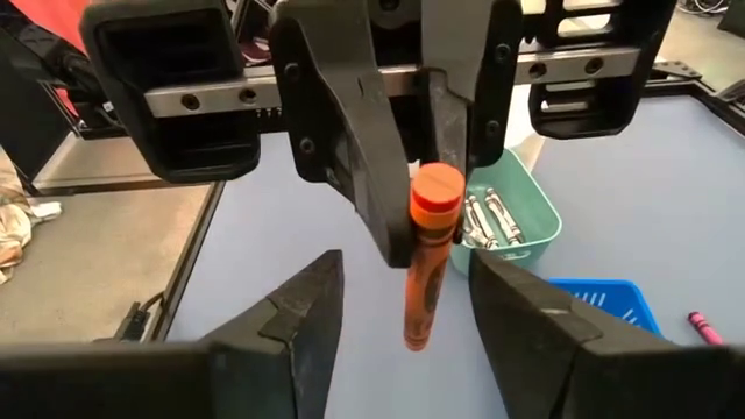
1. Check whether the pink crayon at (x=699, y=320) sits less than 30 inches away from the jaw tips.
Yes
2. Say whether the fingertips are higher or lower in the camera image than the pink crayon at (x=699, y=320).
Higher
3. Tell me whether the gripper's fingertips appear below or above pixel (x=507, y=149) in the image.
Below
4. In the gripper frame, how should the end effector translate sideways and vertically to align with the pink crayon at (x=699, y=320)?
Right 10.7 inches, then down 5.9 inches
